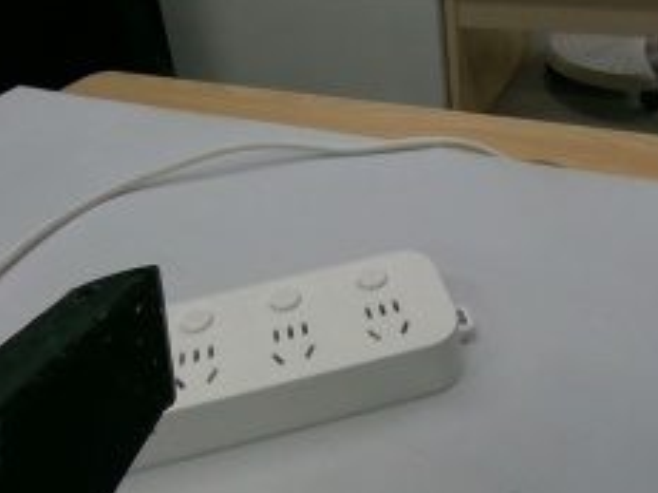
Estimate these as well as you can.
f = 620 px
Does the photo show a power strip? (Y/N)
Y.
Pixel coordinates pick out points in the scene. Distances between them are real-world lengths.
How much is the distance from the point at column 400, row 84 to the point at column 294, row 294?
1343 mm.
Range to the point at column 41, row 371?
69 mm.
